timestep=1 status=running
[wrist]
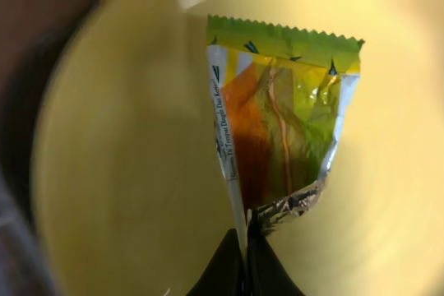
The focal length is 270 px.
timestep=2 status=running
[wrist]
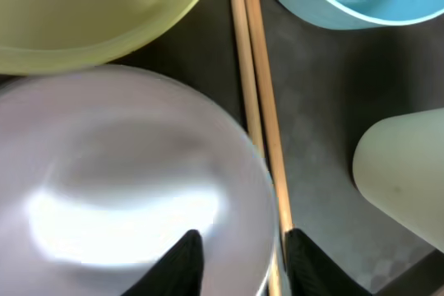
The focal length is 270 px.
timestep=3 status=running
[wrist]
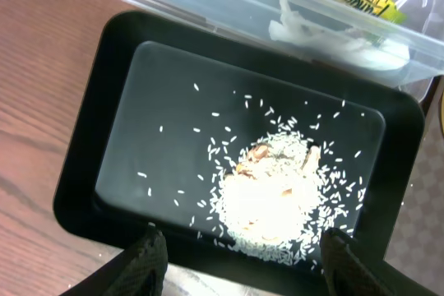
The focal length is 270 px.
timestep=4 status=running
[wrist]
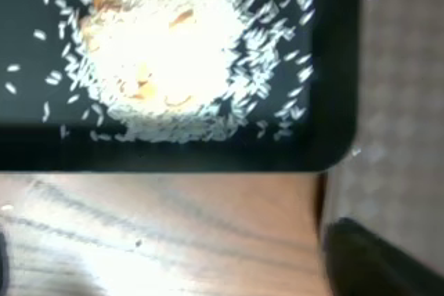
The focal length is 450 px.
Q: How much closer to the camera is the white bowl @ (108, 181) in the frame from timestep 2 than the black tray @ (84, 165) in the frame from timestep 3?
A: 111 mm
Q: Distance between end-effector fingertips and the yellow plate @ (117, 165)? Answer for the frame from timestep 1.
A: 60 mm
